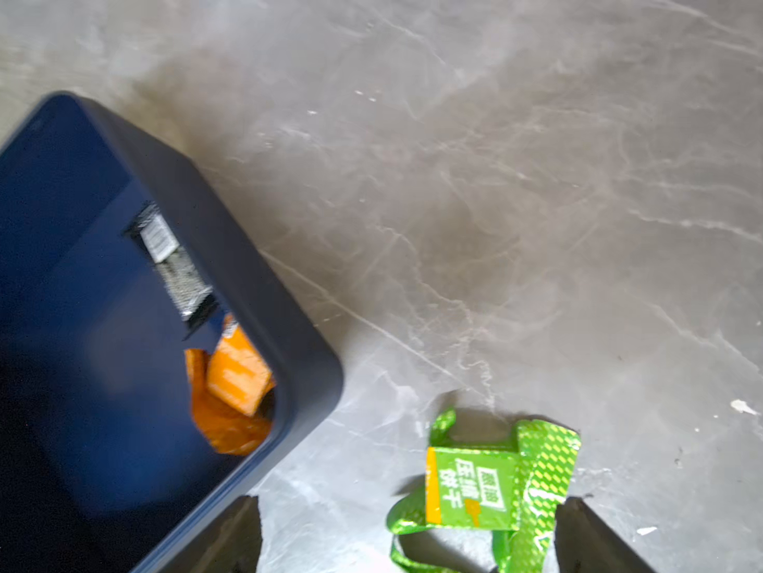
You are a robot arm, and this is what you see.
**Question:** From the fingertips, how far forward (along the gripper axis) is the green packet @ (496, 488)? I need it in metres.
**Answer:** 0.047m.

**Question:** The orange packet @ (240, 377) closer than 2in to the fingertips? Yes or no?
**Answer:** No.

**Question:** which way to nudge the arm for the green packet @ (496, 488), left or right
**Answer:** Right.

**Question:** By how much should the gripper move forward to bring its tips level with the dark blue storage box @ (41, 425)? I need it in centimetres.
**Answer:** 10.8cm.

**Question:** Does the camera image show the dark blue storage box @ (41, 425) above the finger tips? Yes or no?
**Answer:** Yes.

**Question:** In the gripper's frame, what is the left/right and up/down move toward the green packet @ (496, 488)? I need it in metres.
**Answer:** Right 0.044m, down 0.048m.

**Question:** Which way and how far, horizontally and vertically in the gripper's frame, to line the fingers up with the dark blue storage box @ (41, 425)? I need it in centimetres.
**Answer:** Left 23.1cm, down 7.3cm.

